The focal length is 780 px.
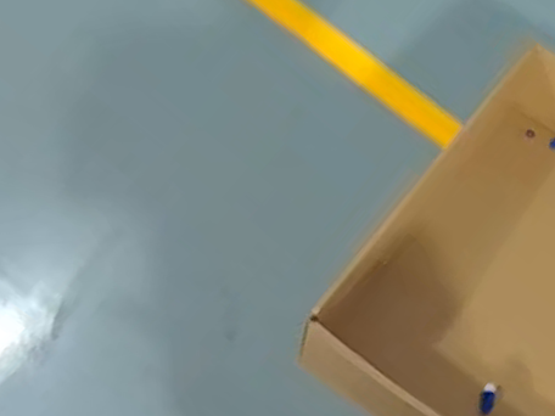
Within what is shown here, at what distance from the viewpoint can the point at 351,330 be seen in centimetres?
74.6

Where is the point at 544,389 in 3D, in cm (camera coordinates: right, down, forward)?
(26.6, 18.3, 74.2)

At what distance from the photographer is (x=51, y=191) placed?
171.4 cm

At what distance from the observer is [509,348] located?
77.1 centimetres

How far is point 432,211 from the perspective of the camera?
0.867 m

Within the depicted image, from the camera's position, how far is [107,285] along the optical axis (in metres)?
1.604

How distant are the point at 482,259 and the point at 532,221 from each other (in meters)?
0.093

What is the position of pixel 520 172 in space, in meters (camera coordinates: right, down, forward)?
(0.298, -0.045, 0.926)

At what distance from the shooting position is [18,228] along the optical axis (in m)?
1.725

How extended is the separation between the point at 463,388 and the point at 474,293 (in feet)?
0.384

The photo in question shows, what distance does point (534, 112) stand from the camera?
948 millimetres

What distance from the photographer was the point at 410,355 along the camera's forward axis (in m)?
0.751

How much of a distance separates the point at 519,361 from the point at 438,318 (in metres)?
0.094

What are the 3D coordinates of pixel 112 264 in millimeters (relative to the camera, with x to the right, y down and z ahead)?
(-306, 112, 1604)

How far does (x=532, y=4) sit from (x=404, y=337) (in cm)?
154.2

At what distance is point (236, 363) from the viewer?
1.457 metres
